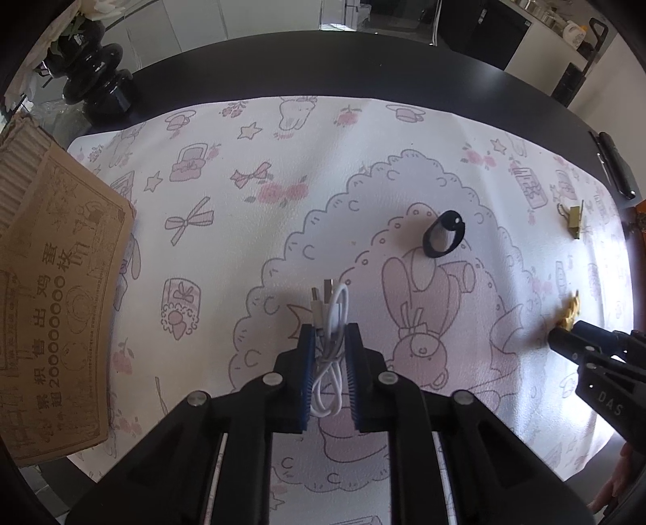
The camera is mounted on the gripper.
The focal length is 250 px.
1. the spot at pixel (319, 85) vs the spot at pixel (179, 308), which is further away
The spot at pixel (319, 85) is further.
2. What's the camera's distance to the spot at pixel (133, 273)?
Roughly 13.7 centimeters from the viewpoint.
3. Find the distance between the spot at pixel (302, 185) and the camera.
The spot at pixel (302, 185) sits about 15.4 centimeters away.
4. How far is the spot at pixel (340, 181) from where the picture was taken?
Estimated at 15.5 centimeters.
